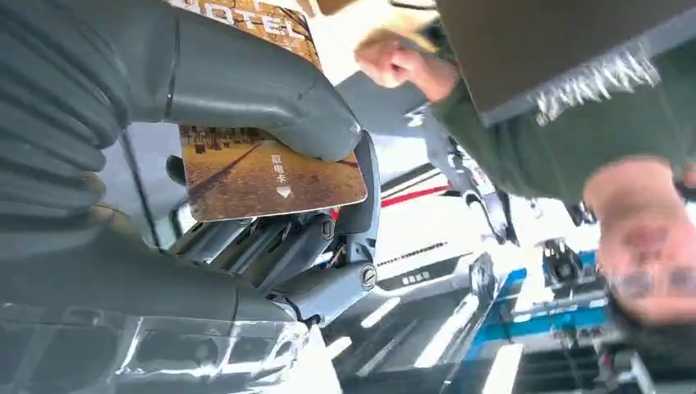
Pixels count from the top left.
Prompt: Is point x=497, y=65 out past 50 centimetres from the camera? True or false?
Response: false

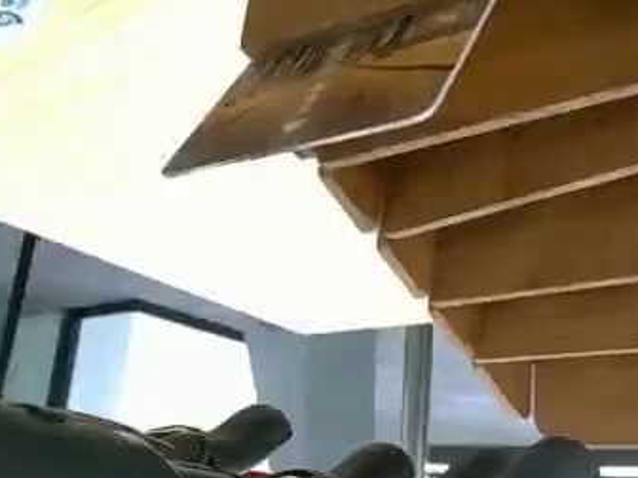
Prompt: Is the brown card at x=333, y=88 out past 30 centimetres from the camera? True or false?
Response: false

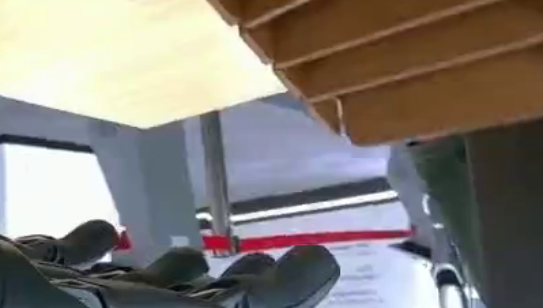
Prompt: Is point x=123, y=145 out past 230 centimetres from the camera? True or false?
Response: false

